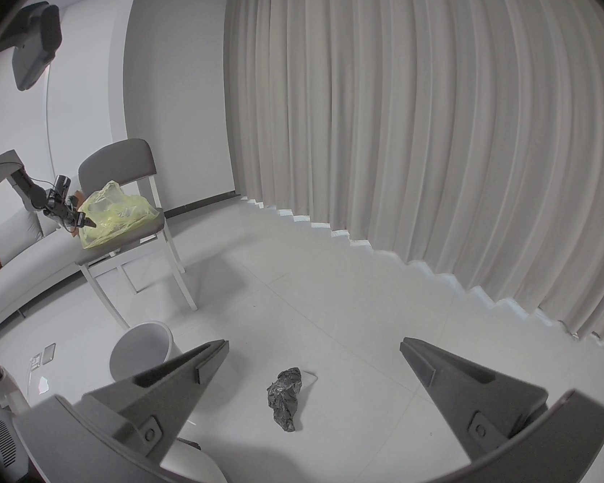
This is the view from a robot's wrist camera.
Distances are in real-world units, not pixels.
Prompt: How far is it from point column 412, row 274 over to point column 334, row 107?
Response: 1107 millimeters

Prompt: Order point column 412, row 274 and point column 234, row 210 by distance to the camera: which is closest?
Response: point column 412, row 274

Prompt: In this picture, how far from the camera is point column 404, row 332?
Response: 645 millimeters

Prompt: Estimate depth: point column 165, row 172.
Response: 1806 millimeters

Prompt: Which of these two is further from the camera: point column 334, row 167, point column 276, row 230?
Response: point column 276, row 230

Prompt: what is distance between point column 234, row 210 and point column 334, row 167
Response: 1273 millimeters

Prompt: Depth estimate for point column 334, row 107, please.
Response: 1002 millimeters

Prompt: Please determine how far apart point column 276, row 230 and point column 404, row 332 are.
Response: 1161 millimeters

